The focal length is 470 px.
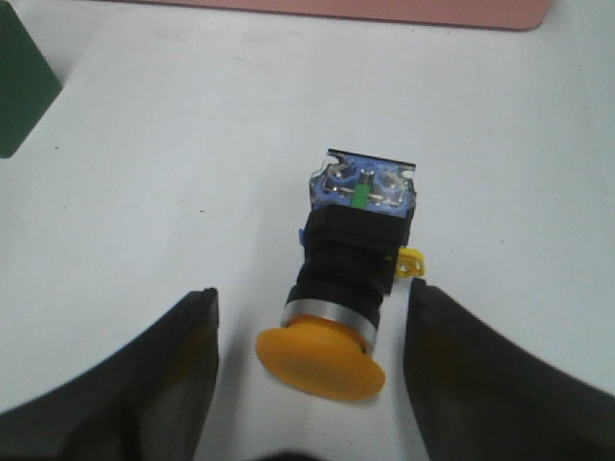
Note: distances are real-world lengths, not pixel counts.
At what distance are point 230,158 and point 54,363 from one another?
0.102 m

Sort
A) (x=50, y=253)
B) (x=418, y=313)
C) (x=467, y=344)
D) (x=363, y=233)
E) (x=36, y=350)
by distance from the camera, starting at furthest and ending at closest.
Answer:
(x=50, y=253) > (x=36, y=350) > (x=363, y=233) > (x=418, y=313) > (x=467, y=344)

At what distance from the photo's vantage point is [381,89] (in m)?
0.225

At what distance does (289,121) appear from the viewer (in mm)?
218

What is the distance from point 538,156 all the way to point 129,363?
178 mm

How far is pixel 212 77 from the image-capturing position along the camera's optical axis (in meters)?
0.238

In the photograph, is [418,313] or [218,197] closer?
[418,313]

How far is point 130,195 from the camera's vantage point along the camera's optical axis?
20.0 cm

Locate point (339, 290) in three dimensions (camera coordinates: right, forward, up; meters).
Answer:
(0.009, 0.135, -0.023)

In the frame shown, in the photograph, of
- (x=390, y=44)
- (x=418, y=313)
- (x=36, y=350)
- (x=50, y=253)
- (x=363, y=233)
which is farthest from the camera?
(x=390, y=44)

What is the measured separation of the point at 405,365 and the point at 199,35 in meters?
0.210

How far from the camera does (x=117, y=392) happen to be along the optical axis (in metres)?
0.072

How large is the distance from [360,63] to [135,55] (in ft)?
0.393

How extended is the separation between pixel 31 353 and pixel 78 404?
11.7 centimetres

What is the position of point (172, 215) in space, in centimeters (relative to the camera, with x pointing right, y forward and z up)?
(-5.5, 19.3, -0.3)

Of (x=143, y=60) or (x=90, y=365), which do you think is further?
(x=143, y=60)

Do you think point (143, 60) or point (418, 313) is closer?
point (418, 313)

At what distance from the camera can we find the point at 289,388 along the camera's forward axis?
153 mm

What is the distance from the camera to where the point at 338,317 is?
13.0 centimetres

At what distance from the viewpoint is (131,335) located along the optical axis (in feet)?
0.544

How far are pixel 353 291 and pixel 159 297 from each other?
77mm

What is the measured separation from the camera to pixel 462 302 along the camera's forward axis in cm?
16.5

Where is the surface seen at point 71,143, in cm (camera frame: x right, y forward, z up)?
(-10.9, 21.9, 3.0)
